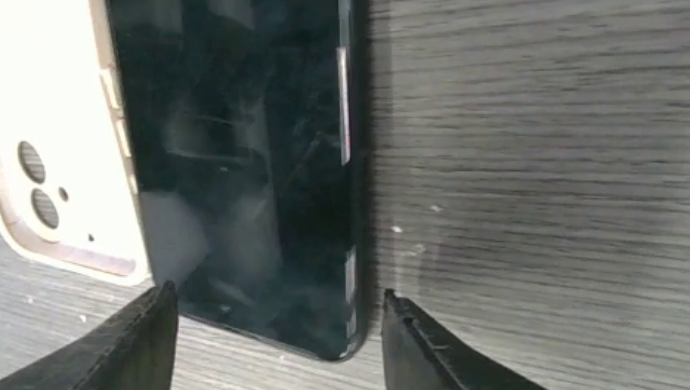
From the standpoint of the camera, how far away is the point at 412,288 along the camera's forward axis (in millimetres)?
156

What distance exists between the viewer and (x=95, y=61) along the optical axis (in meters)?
0.177

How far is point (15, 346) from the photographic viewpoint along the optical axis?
0.280m

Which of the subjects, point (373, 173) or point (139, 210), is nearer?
point (373, 173)

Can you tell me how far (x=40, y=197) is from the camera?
0.720 feet

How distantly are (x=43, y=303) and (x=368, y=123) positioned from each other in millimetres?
178

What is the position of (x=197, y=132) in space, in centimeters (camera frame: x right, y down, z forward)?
(-3.8, -1.6, 16.4)

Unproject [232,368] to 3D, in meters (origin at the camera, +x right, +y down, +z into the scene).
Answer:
(-0.037, 0.057, 0.203)

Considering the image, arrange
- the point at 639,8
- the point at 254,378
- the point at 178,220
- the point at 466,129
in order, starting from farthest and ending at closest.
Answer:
1. the point at 254,378
2. the point at 178,220
3. the point at 466,129
4. the point at 639,8

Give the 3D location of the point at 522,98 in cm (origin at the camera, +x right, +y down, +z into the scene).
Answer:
(3.4, -1.8, 12.7)

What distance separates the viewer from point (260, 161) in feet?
0.513

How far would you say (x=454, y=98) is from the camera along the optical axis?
0.440 ft

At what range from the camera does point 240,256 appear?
0.556ft

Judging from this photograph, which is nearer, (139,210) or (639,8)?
(639,8)

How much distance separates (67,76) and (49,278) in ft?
0.307

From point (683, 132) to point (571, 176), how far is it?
0.020 m

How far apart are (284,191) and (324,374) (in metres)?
0.060

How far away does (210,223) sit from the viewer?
0.171 metres

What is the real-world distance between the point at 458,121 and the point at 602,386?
6.5 cm

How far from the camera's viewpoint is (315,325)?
16.4 cm

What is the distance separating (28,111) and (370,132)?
12.4 cm

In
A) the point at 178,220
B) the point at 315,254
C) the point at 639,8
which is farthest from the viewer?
the point at 178,220

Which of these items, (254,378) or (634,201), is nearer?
(634,201)
